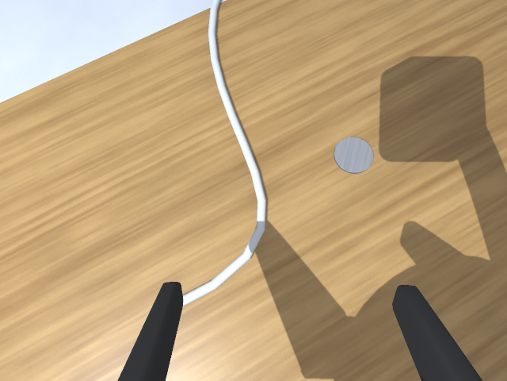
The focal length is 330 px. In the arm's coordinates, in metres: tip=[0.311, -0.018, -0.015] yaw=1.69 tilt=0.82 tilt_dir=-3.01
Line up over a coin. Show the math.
Coin: at (353, 155)
Where the gripper would land, going straight down: (277, 293)
Gap right in the picture ≈ 0.045 m
Gap up in the picture ≈ 0.077 m
Picture right, in the arm's axes = (cos(yaw), sin(yaw)) = (cos(1.69), sin(1.69)) = (-0.119, 0.993)
Picture up, in the arm's axes = (-sin(yaw), cos(yaw)) = (-0.993, -0.119)
Move = gap right × picture right + gap up × picture up = 0.045 × (-0.119, 0.993) + 0.077 × (-0.993, -0.119) = (-0.082, 0.036) m
Target = tip + move = (0.311, -0.018) + (-0.082, 0.036) = (0.229, 0.018) m
Distance to move = √((-0.082)² + 0.036²) = 0.090 m
Lined up already (within 0.02 m)? 0.090 ≥ 0.02, so no
